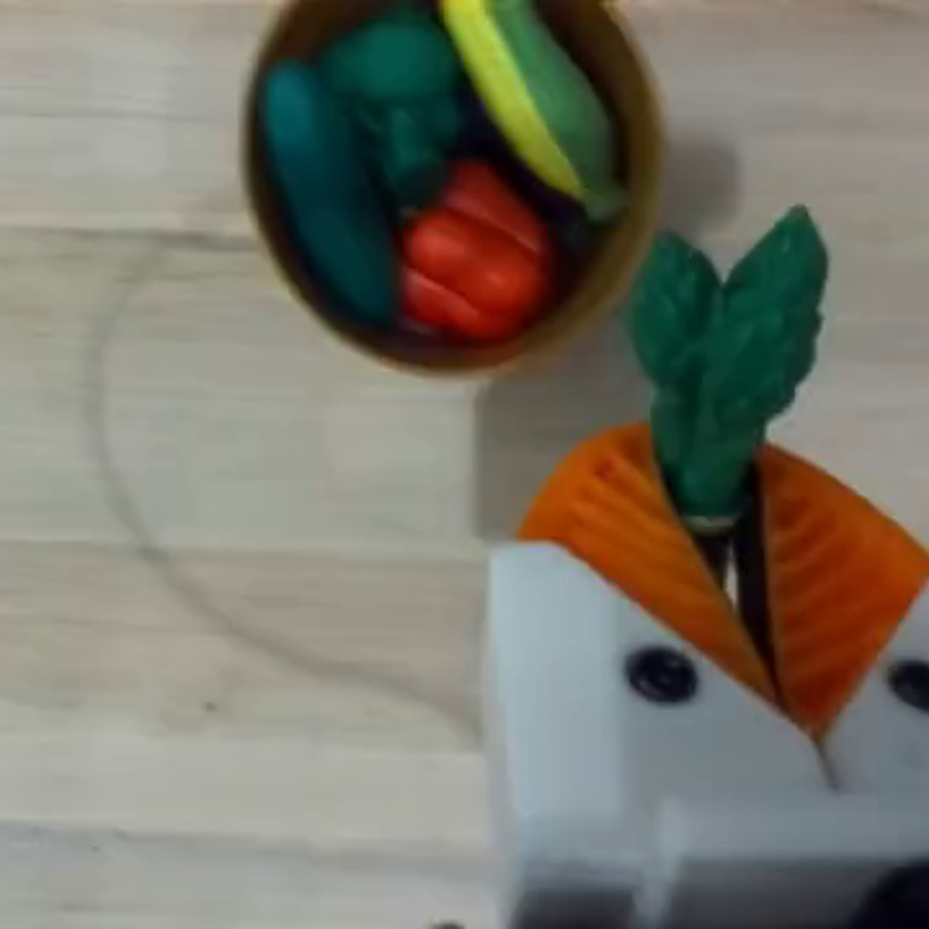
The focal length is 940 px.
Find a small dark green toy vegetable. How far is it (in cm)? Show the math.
Location: (329, 194)
Opposite edges: (282, 66), (376, 323)
Size in the image = √((376 - 282)² + (323 - 66)²) = 274 px
True size ≈ 9.4 cm
Depth = focal length × true size / size in the image = 940 × 9.4 / 274 = 32.2 cm
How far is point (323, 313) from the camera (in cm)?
33.2
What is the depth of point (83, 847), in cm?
42.4
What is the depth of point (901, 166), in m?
0.41
